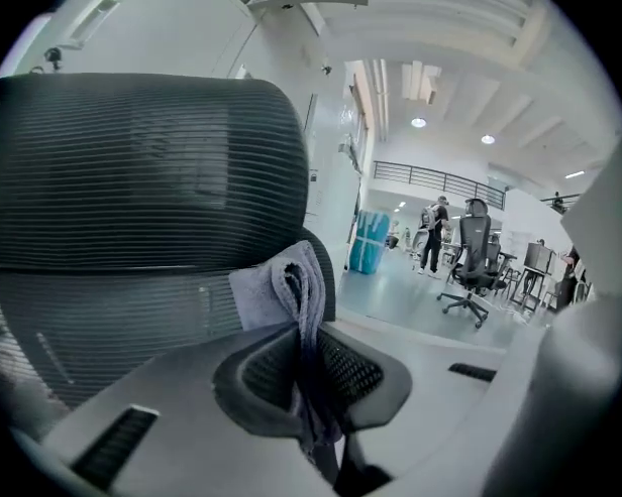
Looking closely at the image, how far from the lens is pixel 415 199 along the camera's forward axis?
550.9cm

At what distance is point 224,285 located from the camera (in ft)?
0.416

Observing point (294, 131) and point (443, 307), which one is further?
point (443, 307)

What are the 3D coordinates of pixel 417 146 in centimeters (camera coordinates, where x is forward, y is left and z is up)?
(485.8, -434.5, 413.1)

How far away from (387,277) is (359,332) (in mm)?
1431

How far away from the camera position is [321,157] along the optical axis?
600 millimetres

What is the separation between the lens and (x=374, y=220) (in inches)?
81.85

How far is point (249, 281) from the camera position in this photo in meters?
0.123

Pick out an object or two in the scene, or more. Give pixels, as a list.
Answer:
- grey-blue cloth (287, 289)
- mesh backrest (136, 193)

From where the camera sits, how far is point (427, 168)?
4.965 metres

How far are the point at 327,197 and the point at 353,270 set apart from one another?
71.92 inches

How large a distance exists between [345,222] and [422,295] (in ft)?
4.889

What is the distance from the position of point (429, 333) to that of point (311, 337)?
136.9 centimetres

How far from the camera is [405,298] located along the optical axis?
154.5cm

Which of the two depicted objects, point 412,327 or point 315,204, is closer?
point 315,204

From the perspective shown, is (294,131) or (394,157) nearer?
(294,131)

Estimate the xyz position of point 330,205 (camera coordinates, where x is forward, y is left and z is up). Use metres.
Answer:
(0.800, -0.106, 0.232)

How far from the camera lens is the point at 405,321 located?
1104 mm
